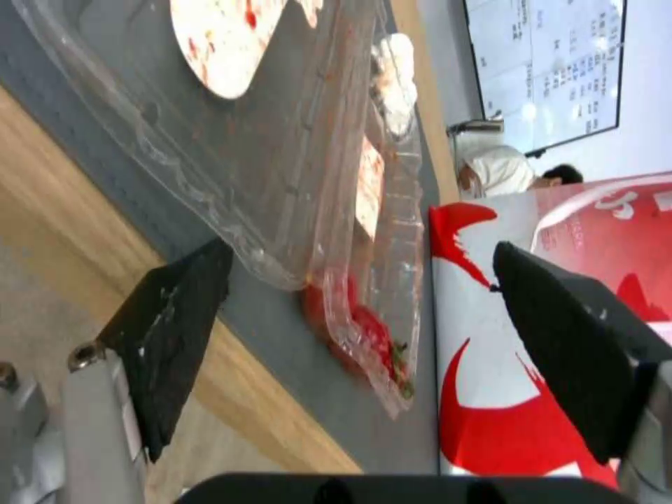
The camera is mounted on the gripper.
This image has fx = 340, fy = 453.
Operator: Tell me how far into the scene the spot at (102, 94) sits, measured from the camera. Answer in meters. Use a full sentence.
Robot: In this image, the depth of the spot at (102, 94) is roughly 0.090 meters.
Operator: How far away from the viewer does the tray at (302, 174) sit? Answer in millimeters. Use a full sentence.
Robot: The tray at (302, 174) appears at a camera distance of 174 millimeters.
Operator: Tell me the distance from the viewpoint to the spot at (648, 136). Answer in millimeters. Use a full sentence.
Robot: From the lens, the spot at (648, 136) is about 2662 millimeters away.
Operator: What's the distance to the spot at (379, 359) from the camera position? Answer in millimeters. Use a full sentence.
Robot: The z-distance from the camera to the spot at (379, 359) is 159 millimeters.
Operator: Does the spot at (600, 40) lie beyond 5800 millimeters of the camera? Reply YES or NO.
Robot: NO
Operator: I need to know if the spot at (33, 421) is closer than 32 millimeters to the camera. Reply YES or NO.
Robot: NO
